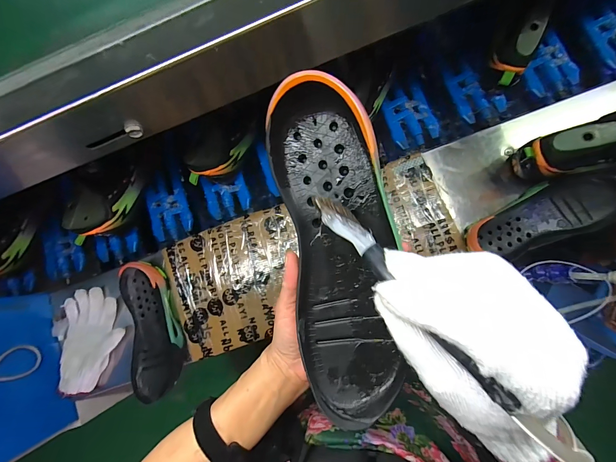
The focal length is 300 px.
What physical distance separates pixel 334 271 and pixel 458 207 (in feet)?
1.32

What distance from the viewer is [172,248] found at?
63.2 centimetres

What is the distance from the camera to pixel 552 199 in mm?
537

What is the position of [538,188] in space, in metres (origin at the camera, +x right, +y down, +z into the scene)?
(0.402, -0.074, 0.527)

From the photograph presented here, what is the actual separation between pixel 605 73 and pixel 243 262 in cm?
81.8

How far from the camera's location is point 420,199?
579 millimetres

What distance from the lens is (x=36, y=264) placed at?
71.4 centimetres

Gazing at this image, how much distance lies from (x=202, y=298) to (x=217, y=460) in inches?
14.18

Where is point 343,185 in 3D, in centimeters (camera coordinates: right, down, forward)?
(2.9, -3.8, 25.2)

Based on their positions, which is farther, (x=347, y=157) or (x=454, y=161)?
(x=454, y=161)

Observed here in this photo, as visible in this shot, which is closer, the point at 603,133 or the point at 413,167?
the point at 603,133

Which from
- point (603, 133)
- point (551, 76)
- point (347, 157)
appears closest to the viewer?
point (347, 157)

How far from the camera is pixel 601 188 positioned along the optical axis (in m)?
0.51

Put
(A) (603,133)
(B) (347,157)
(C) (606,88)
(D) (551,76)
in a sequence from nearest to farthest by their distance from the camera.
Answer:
1. (B) (347,157)
2. (A) (603,133)
3. (C) (606,88)
4. (D) (551,76)

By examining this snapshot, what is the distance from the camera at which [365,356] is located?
0.27 metres

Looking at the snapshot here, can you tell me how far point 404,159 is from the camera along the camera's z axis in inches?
23.04

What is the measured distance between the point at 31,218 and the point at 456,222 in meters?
0.89

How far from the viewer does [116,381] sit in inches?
27.59

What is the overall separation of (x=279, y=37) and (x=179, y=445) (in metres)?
0.69

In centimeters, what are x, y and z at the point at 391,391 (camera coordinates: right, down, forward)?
(7.0, 13.4, 25.2)

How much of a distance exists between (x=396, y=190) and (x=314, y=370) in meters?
0.41

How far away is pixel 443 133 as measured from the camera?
2.598ft

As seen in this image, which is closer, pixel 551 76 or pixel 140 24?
pixel 140 24
